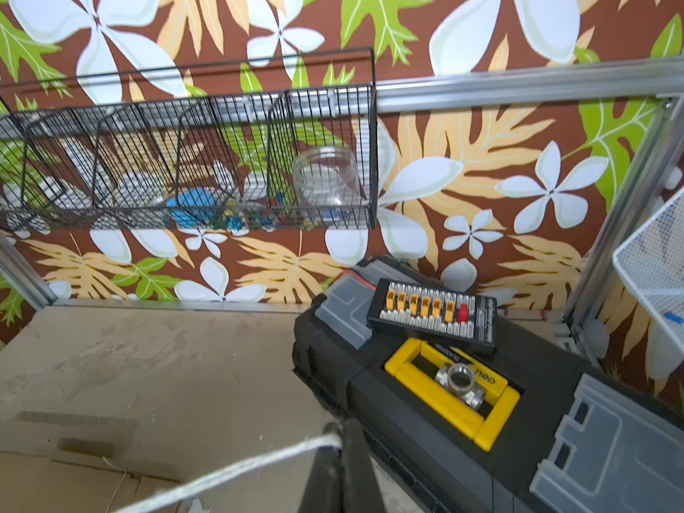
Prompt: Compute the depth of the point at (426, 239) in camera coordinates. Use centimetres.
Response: The depth is 58.1cm.

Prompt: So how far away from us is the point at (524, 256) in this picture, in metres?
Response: Roughly 0.577m from the viewpoint.

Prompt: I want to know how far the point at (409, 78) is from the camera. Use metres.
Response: Depth: 0.423m.

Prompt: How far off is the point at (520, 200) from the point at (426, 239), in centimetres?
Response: I get 15.6cm.

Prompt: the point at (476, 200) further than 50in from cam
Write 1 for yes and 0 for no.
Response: 0

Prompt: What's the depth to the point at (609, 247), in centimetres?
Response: Approximately 51.7cm.

